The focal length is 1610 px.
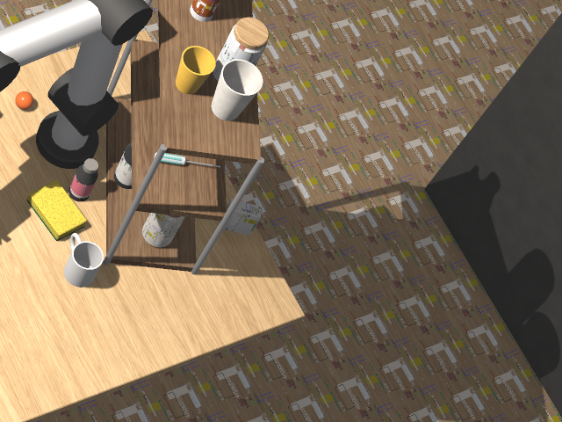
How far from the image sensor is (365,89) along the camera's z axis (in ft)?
16.511

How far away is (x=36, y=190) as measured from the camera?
3.392 metres

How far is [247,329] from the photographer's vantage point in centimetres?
342.3

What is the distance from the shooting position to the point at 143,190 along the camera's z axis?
3.134 metres

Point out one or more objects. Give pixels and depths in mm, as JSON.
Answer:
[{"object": "mug", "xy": [82, 262], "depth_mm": 3370}, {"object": "cup", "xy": [235, 89], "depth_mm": 3100}]

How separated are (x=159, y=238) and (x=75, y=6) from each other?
0.587 metres

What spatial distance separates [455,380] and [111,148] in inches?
59.85

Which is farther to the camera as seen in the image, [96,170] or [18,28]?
[96,170]

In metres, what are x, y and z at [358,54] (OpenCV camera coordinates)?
(0.247, -0.495, 5.094)

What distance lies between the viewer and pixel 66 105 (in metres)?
3.331

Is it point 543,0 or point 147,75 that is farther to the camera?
point 543,0

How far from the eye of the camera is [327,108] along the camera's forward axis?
16.222 ft

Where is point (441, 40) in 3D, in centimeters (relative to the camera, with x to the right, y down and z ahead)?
(52.3, -55.5, 523.9)

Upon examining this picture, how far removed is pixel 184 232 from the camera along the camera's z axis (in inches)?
136.69

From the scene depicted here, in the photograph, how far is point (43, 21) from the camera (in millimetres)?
3024

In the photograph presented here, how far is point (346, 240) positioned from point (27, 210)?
1.515 metres

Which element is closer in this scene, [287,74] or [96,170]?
[96,170]

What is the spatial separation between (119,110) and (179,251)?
1.205ft
